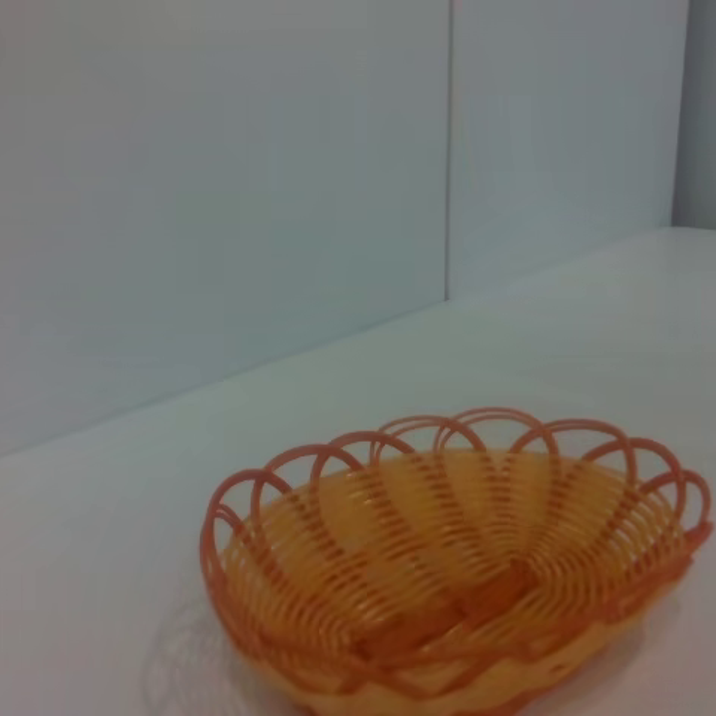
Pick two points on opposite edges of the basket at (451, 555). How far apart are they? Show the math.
Physical span ≈ 15.0 cm
Edges: (200, 562), (691, 562)
Apparent span = 691 − 200 = 491 px
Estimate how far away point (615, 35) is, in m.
0.77
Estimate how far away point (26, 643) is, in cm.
32.2
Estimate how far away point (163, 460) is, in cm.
45.7
